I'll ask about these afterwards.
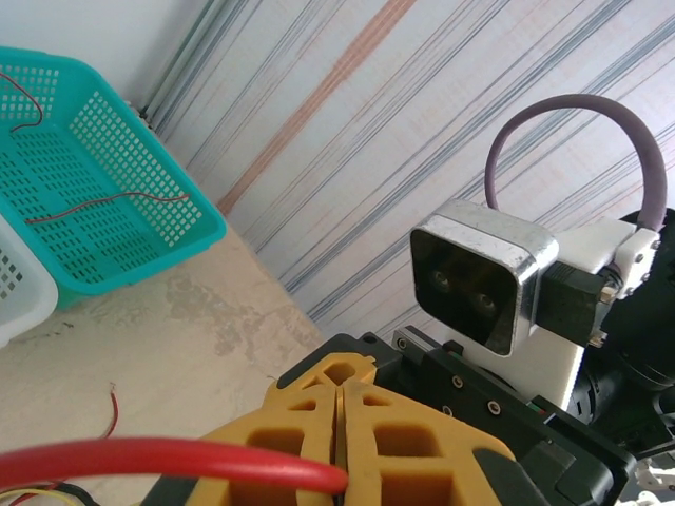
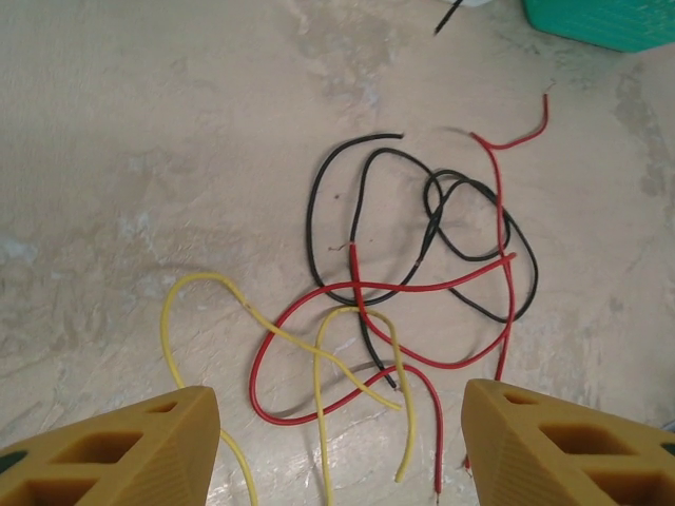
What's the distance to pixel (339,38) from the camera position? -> 0.278 m
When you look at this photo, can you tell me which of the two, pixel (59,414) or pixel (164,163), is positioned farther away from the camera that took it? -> Pixel (164,163)
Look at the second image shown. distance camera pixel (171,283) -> 0.203 m
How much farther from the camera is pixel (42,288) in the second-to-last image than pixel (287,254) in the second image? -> 0.140 m
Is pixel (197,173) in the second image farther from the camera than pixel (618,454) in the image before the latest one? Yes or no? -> Yes
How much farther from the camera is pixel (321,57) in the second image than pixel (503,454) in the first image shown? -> 0.207 m
